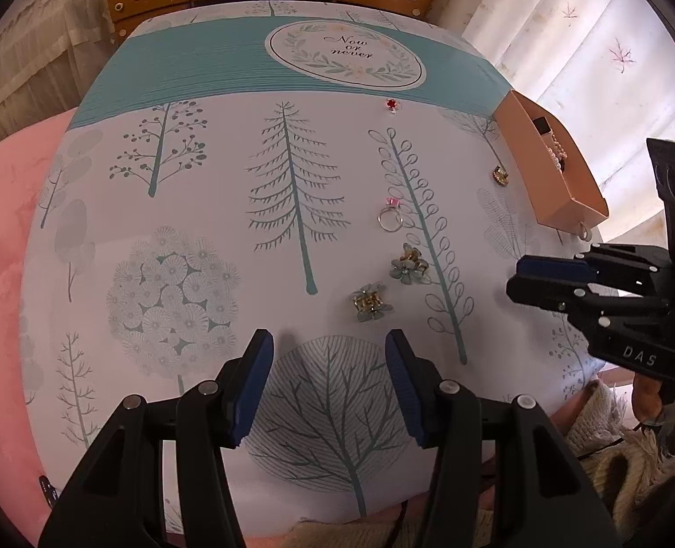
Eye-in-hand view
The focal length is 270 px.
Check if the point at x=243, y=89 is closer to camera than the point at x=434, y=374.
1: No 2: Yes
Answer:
1
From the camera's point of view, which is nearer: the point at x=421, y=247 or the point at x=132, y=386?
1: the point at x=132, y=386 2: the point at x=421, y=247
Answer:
1
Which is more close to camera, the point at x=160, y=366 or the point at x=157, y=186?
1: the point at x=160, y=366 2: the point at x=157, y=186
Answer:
1
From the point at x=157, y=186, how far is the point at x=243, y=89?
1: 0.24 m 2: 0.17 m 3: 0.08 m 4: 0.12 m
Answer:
4
